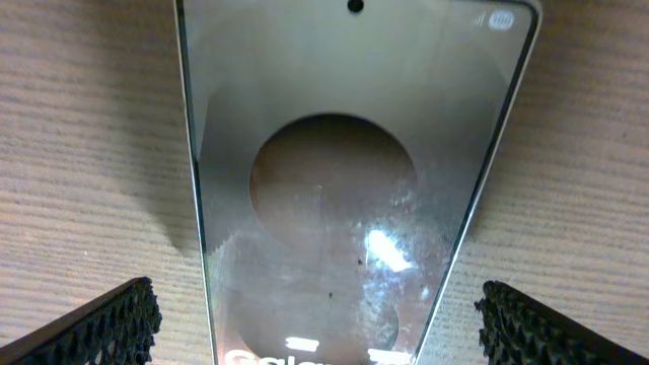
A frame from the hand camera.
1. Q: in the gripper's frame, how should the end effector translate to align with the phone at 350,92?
right: 0.007 meters; up: 0.056 meters
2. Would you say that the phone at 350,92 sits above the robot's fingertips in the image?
yes
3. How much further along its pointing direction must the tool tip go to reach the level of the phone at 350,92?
about 0.013 meters
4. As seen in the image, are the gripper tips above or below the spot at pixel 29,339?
above
